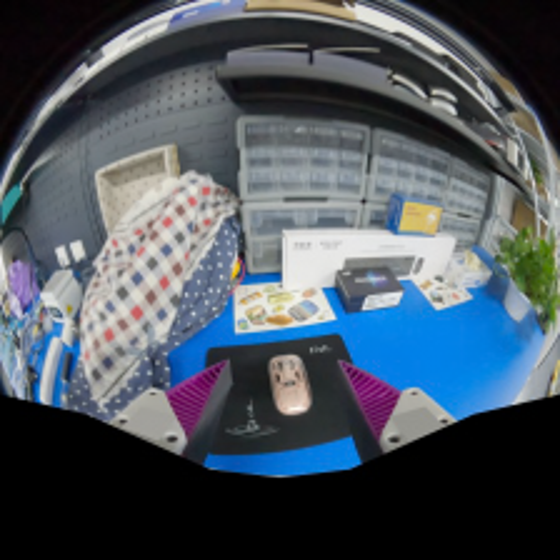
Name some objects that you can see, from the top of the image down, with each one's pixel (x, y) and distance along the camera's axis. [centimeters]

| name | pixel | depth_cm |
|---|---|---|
| yellow and blue box | [406, 213] | 43.5 |
| white keyboard box | [311, 258] | 48.2 |
| small black box | [371, 288] | 45.4 |
| sticker sheet | [438, 293] | 51.0 |
| blue polka dot cloth | [206, 293] | 41.3 |
| checkered cloth | [131, 303] | 29.1 |
| sticker sheet | [271, 306] | 48.6 |
| pink toy car | [288, 376] | 32.6 |
| black mouse pad | [248, 423] | 27.7 |

